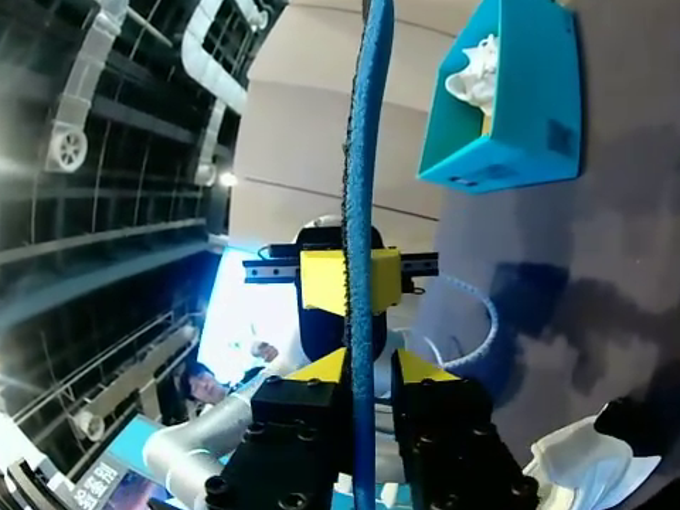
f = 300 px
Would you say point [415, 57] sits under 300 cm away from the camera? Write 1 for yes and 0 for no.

1

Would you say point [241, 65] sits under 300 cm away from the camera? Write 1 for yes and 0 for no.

0

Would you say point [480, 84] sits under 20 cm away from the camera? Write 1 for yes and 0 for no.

0

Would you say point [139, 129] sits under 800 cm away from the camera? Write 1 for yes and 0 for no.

1

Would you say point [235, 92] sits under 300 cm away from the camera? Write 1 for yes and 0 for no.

0

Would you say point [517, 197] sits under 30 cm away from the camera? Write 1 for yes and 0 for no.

0

